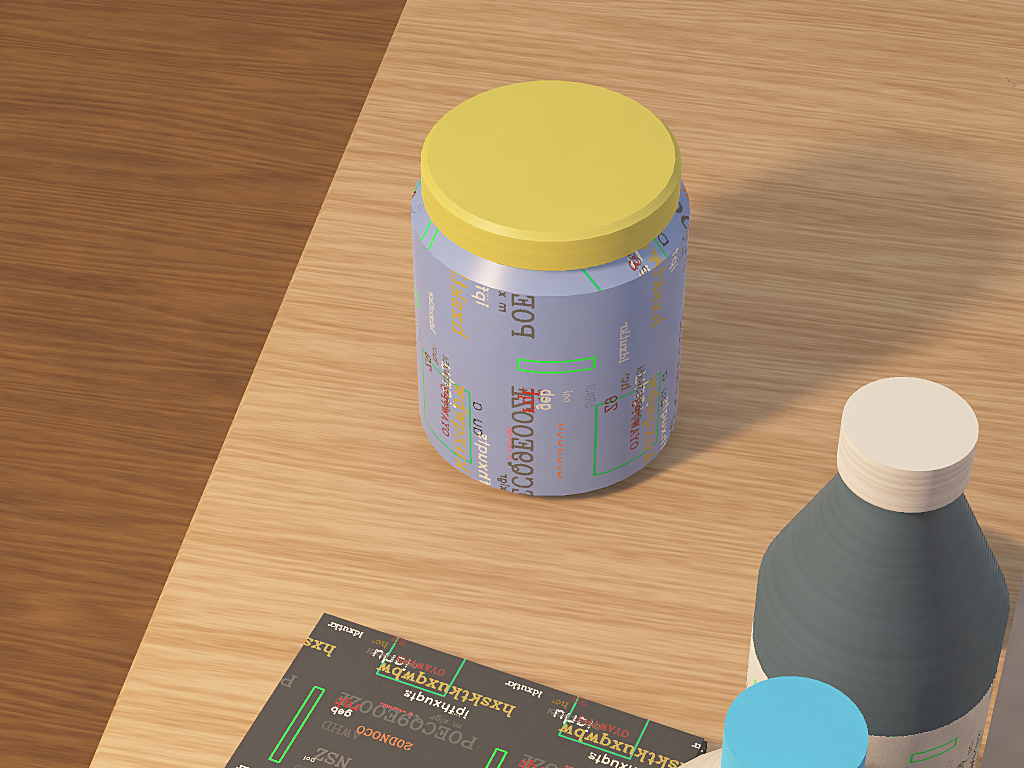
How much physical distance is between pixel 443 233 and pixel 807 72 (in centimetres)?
27.8

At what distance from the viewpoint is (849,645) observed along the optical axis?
1.722 ft

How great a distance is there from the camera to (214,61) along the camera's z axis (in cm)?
225.1

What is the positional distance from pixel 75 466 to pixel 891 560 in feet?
4.585

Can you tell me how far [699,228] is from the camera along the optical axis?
84.6 centimetres

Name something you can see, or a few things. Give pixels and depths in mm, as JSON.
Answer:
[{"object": "bottle", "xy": [891, 581], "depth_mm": 518}]

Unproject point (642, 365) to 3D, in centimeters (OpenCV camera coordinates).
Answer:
(4.0, -0.6, 71.4)

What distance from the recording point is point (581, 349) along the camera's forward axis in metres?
0.696

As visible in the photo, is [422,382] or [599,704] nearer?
[599,704]

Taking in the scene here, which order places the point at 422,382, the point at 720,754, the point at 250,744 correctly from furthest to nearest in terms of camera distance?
the point at 422,382, the point at 250,744, the point at 720,754

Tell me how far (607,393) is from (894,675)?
0.676 ft

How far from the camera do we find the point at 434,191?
686 mm

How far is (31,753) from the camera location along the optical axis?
1.634 m

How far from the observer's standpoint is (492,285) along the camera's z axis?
2.239ft

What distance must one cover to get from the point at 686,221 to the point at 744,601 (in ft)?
0.390

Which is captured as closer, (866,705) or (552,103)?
(866,705)

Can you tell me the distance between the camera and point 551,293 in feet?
2.230

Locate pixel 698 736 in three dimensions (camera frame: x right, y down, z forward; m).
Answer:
(0.053, 0.099, 0.649)
